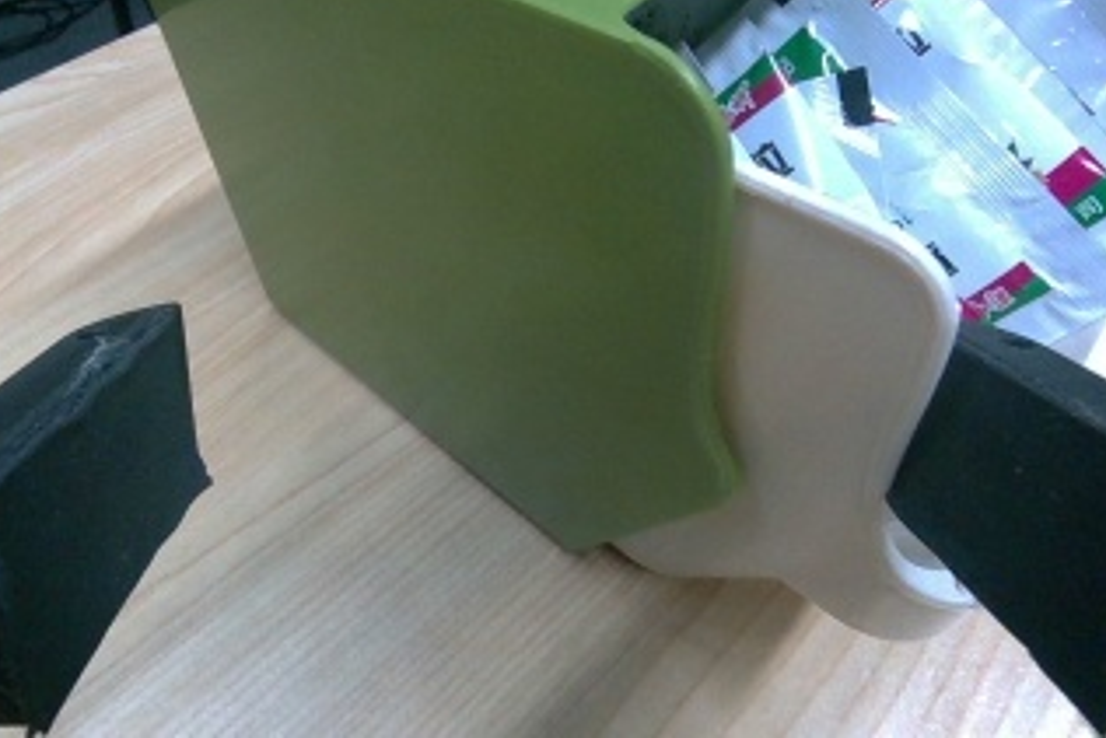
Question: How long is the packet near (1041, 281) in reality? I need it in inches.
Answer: Approx. 3.1 inches

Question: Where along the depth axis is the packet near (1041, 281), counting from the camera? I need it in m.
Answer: Approx. 0.131 metres

